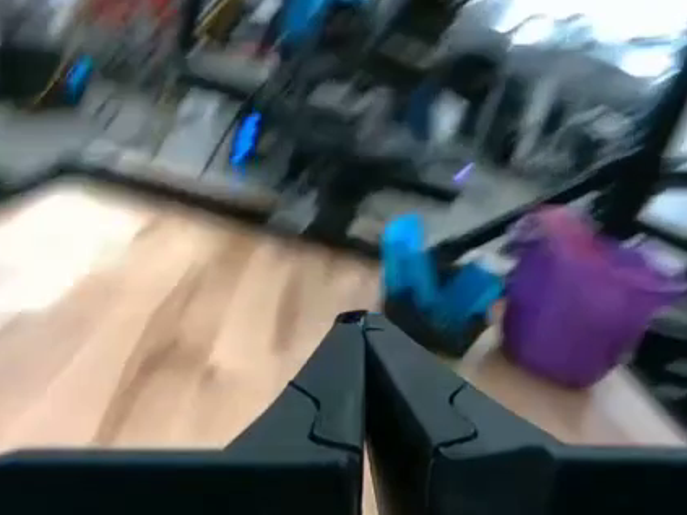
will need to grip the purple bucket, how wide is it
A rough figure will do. 14 centimeters
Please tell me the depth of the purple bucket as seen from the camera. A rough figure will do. 47 centimeters
